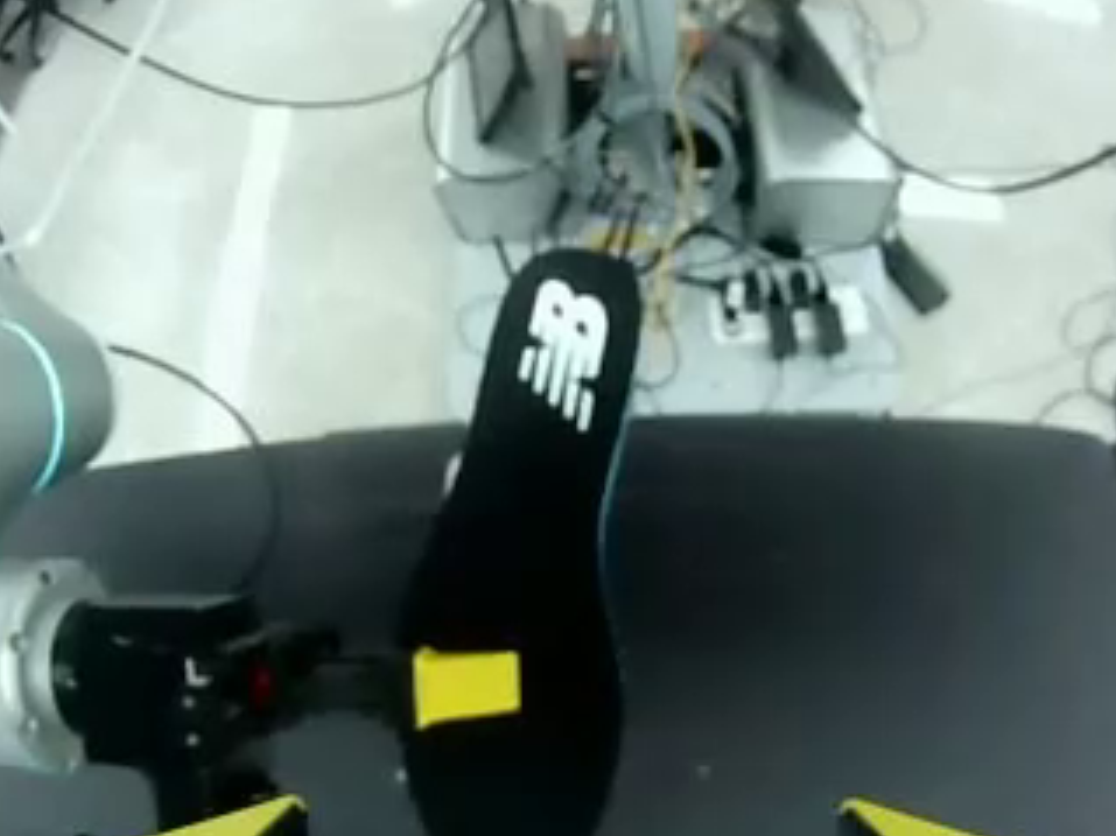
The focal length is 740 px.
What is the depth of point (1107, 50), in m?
1.315
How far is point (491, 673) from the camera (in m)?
0.267
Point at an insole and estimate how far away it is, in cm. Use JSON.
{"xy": [512, 792], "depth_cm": 27.5}
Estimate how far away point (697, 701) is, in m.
0.528
